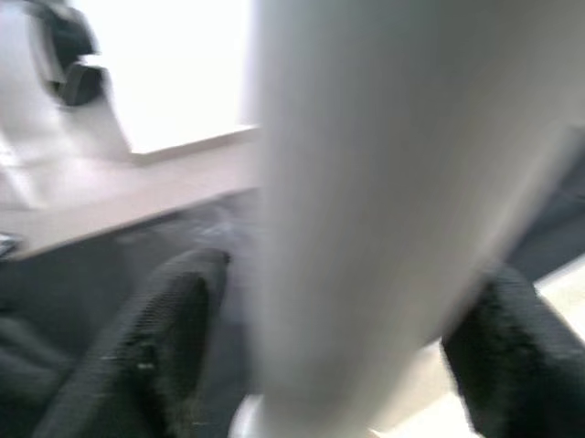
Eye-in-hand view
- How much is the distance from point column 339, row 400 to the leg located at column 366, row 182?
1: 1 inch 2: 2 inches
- 2
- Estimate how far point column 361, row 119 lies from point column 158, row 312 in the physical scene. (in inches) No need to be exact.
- 2 inches
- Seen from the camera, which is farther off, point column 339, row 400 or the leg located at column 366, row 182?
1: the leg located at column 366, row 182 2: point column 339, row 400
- 2
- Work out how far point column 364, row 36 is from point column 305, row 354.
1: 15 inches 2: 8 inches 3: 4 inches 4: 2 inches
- 4
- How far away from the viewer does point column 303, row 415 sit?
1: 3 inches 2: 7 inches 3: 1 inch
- 1
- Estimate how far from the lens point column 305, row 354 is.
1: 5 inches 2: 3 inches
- 2
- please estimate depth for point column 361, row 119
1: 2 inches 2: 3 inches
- 1
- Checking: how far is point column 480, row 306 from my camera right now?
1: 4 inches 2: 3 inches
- 2
